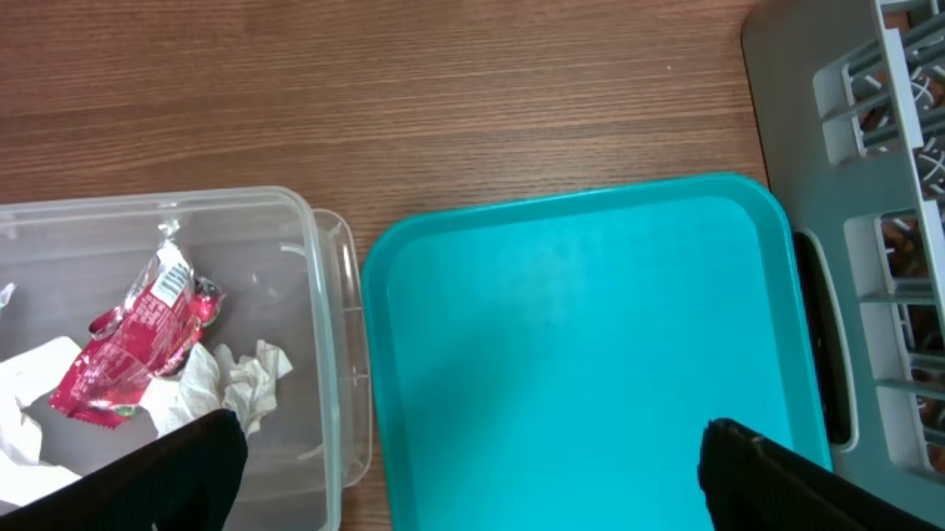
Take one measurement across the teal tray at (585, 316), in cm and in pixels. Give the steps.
True span ≈ 30.3 cm
Edge pixels: (375, 397), (806, 338)
Span in the image = √((806 − 375)² + (397 − 338)²) = 435 px
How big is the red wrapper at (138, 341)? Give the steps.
True span ≈ 11.8 cm
Edge pixels: (72, 417), (194, 279)
Span in the image = √((194 − 72)² + (417 − 279)²) = 184 px
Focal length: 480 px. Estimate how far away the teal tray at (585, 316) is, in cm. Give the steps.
Depth = focal length × true span / span in the image = 480 × 30.3 / 435 = 33.4 cm
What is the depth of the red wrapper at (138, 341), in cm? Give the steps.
Depth = focal length × true span / span in the image = 480 × 11.8 / 184 = 30.8 cm
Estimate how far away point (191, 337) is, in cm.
28.2
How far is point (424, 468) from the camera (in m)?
0.333
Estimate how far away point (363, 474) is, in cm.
32.6
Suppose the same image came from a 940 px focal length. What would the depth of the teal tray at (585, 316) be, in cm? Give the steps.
Depth = focal length × true span / span in the image = 940 × 30.3 / 435 = 65.5 cm
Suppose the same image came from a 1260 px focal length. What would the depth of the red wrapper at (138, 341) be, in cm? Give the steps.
Depth = focal length × true span / span in the image = 1260 × 11.8 / 184 = 80.8 cm
